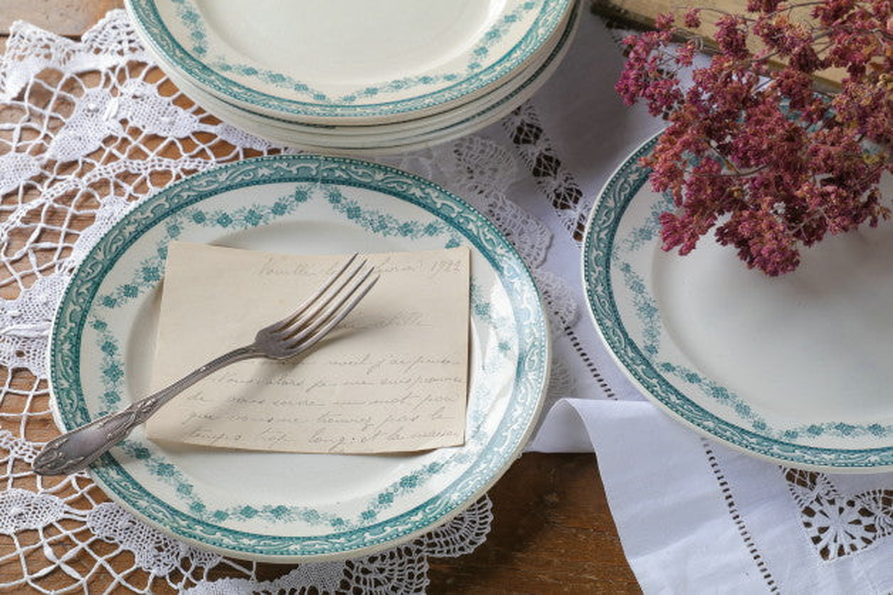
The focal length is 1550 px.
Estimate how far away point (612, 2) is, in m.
0.925
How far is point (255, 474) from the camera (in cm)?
73.0
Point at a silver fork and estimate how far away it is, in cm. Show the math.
Location: (262, 345)
Edges: (34, 470), (376, 276)
Size in pixels = sqrt((376 - 34)**2 + (470 - 276)**2) = 393 px
Real size ~ 19.3 cm
Depth = focal length * real size / size in pixels = 1550 * 19.3 / 393 = 76.1 cm
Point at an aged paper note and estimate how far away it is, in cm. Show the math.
Location: (329, 382)
Edges: (158, 350), (465, 359)
Size in pixels = sqrt((465 - 158)**2 + (359 - 350)**2) = 307 px
Real size ~ 15.2 cm
Depth = focal length * real size / size in pixels = 1550 * 15.2 / 307 = 76.7 cm
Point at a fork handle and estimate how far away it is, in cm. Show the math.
Location: (120, 422)
Edges: (34, 470), (253, 348)
Size in pixels = sqrt((253 - 34)**2 + (470 - 348)**2) = 251 px
Real size ~ 11.4 cm
Depth = focal length * real size / size in pixels = 1550 * 11.4 / 251 = 70.4 cm
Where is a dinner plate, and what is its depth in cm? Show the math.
Location: (287, 480)
Edges: (49, 356), (548, 365)
Size in pixels = sqrt((548 - 49)**2 + (365 - 356)**2) = 499 px
Real size ~ 24.3 cm
Depth = focal length * real size / size in pixels = 1550 * 24.3 / 499 = 75.5 cm
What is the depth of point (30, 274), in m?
0.822
